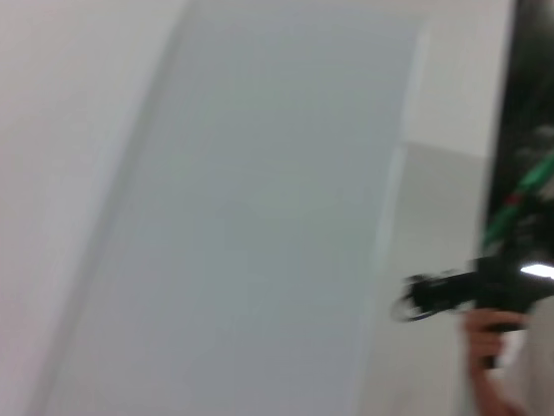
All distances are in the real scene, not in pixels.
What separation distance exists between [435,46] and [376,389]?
1.14 metres

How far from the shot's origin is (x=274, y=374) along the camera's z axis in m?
0.75

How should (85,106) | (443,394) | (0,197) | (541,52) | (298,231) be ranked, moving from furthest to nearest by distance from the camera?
(541,52) → (443,394) → (298,231) → (85,106) → (0,197)

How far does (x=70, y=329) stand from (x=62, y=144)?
0.800ft

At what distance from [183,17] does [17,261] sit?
480 mm

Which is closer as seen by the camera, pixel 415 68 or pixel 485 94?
pixel 415 68

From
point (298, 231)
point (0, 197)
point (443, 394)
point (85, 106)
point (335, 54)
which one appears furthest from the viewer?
point (443, 394)

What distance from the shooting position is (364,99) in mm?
886

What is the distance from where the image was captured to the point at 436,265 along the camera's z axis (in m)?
1.77

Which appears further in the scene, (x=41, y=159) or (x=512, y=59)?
(x=512, y=59)

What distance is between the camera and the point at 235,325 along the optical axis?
769 millimetres

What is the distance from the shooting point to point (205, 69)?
909 millimetres

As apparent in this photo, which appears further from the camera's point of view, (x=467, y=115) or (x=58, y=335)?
(x=467, y=115)

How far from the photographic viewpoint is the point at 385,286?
1.76 meters

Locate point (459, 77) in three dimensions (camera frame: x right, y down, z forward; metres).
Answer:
(0.598, -0.428, 2.018)

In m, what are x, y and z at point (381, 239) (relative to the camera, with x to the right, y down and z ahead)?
(0.138, 0.041, 0.809)

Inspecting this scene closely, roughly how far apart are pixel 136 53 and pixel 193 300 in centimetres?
33.7

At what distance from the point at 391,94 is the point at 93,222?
0.45 metres

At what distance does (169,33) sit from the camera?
36.06 inches

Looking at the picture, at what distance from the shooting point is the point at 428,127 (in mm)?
1950

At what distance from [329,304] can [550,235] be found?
66.4cm

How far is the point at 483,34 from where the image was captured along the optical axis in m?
2.08

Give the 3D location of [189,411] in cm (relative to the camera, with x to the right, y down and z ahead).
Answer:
(-10.5, 24.5, 73.8)
